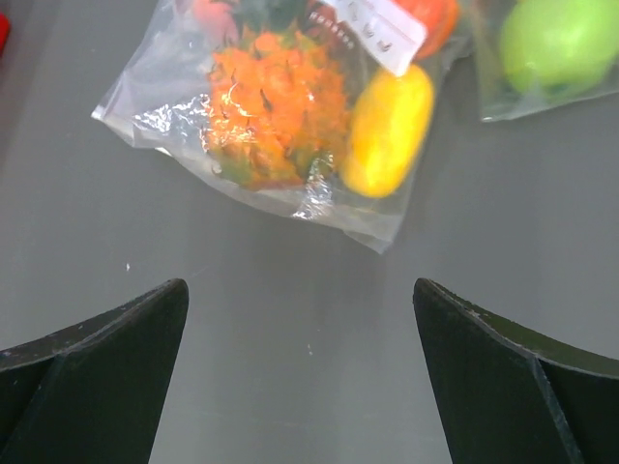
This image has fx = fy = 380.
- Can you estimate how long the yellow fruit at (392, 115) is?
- ~90 mm.
